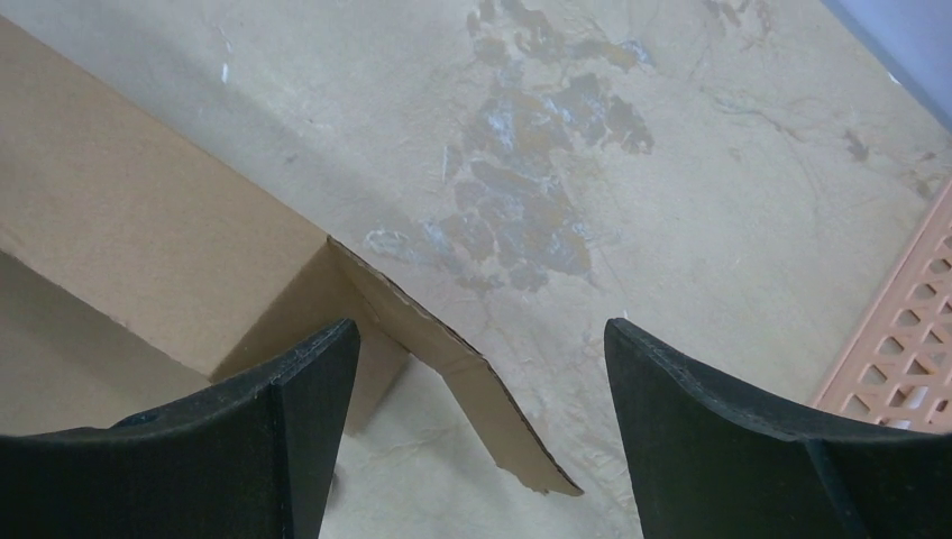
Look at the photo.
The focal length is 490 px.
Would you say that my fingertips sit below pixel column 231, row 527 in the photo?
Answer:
No.
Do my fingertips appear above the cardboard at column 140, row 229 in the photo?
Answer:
No.
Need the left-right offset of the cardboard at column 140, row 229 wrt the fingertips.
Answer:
86 millimeters to the left or so.
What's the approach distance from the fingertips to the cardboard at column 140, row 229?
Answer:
5 millimeters in the pointing direction.
